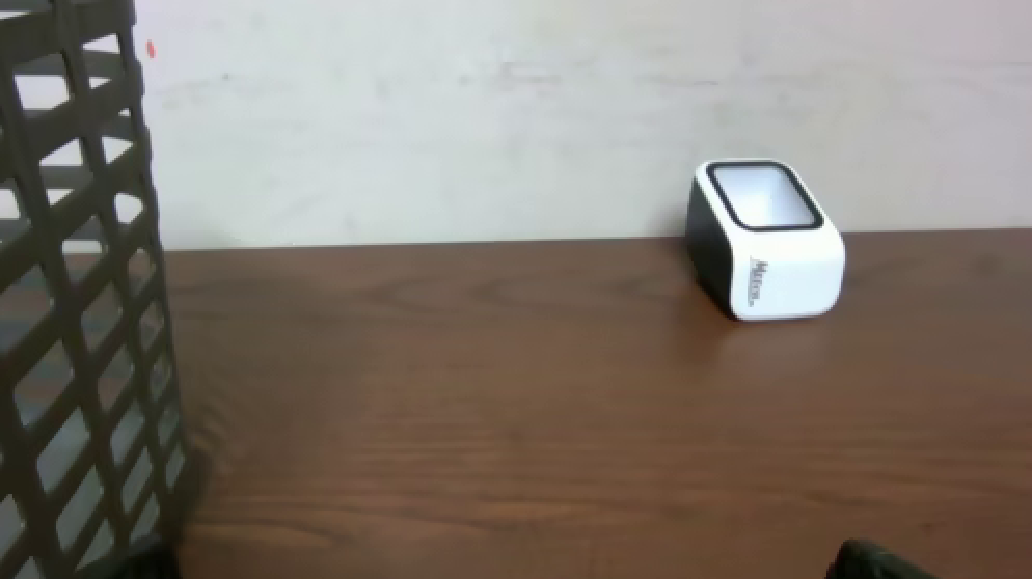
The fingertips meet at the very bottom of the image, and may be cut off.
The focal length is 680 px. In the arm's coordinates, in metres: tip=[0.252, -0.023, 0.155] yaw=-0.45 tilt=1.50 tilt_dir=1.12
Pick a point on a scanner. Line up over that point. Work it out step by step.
Scanner: at (769, 241)
Where the gripper would land: below the picture
Offset right in the picture ≈ 0.193 m
Offset up in the picture ≈ 0.382 m
Picture right, in the arm's axes = (cos(yaw), sin(yaw)) = (cos(-0.45), sin(-0.45)) = (0.900, -0.435)
Picture up, in the arm's axes = (-sin(yaw), cos(yaw)) = (0.435, 0.900)
Move = offset right × picture right + offset up × picture up = 0.193 × (0.900, -0.435) + 0.382 × (0.435, 0.900) = (0.340, 0.260) m
Target = tip + move = (0.252, -0.023) + (0.340, 0.260) = (0.592, 0.237) m
Length of the move = √(0.340² + 0.260²) = 0.428 m
Lined up before moving (within 0.02 m)? 0.428 ≥ 0.02, so no
